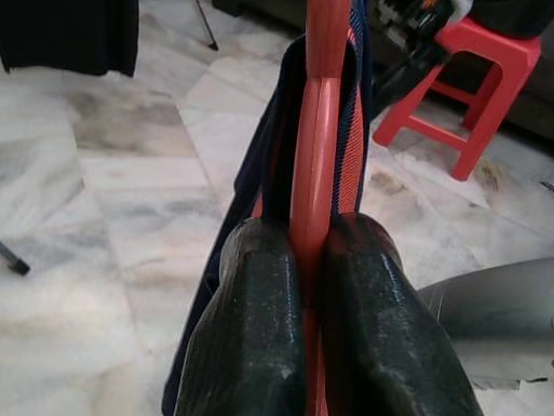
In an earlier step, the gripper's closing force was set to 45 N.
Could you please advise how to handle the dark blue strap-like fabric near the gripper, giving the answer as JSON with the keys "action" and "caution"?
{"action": "Grasp the fabric gently by a loose edge and lift it slowly.", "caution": "Avoid snagging it on nearby objects or trapping it in the gripper."}
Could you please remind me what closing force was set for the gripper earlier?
The gripper's closing force was set to 45 N.
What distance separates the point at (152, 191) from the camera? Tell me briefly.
I'd say 43.8 in.
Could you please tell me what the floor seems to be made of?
The floor seems to be made of polished marble or marble-look tiles.
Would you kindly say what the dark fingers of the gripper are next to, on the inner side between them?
A long, reddish, rod-like strip is between the two dark fingers.
